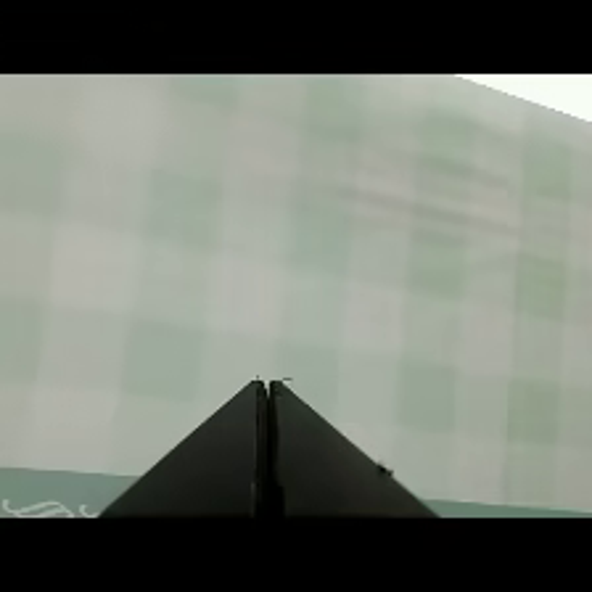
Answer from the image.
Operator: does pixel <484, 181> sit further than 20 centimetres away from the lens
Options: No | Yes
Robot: Yes
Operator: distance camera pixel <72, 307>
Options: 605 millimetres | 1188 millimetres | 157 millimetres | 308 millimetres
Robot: 308 millimetres
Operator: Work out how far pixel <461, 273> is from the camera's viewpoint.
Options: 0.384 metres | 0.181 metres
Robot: 0.384 metres
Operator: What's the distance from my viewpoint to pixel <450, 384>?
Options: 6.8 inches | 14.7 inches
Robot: 14.7 inches
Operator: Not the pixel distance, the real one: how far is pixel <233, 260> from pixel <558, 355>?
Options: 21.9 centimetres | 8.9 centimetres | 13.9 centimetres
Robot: 21.9 centimetres
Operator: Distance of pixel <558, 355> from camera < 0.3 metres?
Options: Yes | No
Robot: No
